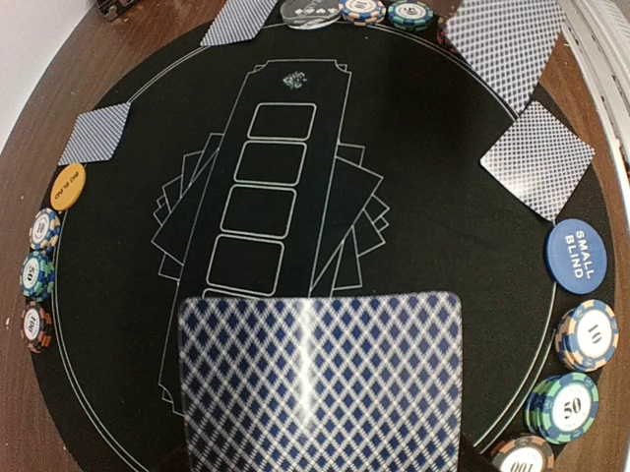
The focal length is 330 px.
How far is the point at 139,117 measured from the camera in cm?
25.3

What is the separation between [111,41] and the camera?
0.321m

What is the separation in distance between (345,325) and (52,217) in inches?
11.66

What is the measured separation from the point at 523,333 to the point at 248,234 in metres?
0.175

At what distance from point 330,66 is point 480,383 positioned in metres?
0.245

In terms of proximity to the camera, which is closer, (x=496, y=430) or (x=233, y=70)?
(x=496, y=430)

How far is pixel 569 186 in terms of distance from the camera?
0.584ft

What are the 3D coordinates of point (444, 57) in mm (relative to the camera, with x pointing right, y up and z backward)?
(97, 152, -225)

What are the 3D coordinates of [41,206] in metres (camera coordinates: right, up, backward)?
(-0.281, 0.040, -0.247)

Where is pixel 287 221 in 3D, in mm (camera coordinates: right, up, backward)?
(-22, 15, -201)

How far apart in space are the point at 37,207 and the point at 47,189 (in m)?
0.023

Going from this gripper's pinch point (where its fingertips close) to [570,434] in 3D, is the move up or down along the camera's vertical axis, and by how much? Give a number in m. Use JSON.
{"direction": "down", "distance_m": 0.051}

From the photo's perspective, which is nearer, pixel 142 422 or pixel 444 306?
pixel 444 306

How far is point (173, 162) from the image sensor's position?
0.752ft

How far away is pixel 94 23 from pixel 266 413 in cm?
61.3

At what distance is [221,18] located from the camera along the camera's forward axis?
28.1cm

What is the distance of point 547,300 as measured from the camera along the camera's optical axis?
164 mm

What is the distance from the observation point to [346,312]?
66 millimetres

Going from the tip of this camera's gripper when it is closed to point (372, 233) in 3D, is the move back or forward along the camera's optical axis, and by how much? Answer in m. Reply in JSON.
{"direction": "forward", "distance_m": 0.098}

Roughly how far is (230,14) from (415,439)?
378mm

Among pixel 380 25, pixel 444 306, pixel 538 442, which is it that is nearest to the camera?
pixel 444 306

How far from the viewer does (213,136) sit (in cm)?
23.1

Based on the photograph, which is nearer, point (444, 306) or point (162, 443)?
point (444, 306)

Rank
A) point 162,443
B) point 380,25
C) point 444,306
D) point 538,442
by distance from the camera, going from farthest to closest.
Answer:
point 380,25, point 162,443, point 538,442, point 444,306

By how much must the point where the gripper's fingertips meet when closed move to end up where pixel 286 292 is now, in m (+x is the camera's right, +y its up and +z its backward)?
(-0.022, 0.026, -0.095)

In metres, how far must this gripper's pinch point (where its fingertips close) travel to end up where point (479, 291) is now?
0.121

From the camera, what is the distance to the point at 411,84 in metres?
0.221
